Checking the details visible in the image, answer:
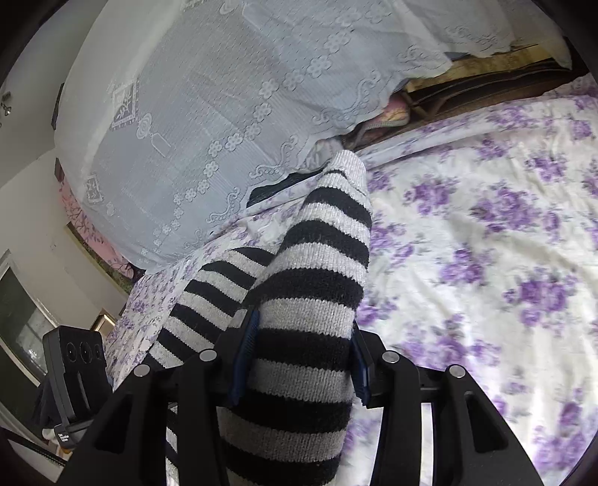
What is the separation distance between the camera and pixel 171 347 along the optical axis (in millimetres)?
162

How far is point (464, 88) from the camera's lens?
0.861 ft

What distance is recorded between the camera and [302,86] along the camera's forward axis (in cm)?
36.6

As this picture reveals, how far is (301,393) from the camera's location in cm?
7.5

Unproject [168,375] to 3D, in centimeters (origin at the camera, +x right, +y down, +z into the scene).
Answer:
(-4.9, 4.5, 6.7)

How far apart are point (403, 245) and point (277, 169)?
16.15 inches

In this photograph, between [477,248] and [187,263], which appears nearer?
[477,248]

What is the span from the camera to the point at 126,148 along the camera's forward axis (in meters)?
0.542

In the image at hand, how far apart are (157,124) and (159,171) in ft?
0.510

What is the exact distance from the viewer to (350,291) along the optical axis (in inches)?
3.79

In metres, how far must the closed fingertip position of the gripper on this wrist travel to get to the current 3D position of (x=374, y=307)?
0.080

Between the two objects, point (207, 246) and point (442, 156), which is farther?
point (207, 246)

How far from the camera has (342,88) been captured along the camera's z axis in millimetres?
345

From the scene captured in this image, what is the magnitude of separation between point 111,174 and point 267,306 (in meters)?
0.920

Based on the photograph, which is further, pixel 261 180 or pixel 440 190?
pixel 261 180

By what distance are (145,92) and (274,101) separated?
1.360 feet

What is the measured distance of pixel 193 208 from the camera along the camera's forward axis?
0.664 metres

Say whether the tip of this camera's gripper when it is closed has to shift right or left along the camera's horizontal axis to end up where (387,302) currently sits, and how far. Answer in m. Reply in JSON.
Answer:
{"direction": "right", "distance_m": 0.070}

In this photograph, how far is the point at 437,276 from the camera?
162mm

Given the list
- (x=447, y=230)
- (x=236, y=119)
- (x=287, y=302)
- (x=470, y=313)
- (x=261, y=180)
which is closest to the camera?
(x=287, y=302)

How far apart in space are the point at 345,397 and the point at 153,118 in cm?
74.8

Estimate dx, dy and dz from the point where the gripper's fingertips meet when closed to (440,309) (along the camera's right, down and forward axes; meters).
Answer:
(0.100, 0.004, 0.012)

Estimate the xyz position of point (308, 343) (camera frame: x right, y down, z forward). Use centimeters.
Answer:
(0.3, 3.4, 8.3)

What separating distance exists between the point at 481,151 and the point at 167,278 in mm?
872

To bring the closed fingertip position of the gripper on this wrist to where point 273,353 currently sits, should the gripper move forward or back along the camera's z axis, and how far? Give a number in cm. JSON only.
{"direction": "back", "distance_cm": 4.4}

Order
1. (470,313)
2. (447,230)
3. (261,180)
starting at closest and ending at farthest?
(470,313)
(447,230)
(261,180)

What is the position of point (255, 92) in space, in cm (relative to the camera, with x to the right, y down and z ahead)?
(-9.8, -35.1, 40.6)
